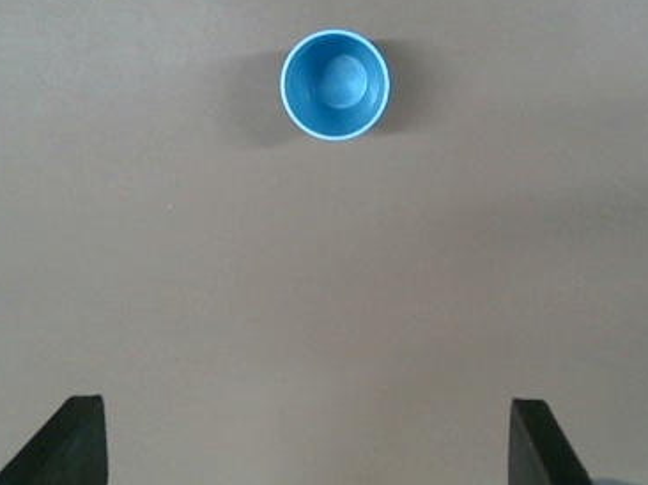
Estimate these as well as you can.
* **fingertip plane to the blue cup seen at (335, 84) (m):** 0.427
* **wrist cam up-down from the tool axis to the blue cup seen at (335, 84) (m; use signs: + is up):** +0.107
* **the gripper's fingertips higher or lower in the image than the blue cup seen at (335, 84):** lower
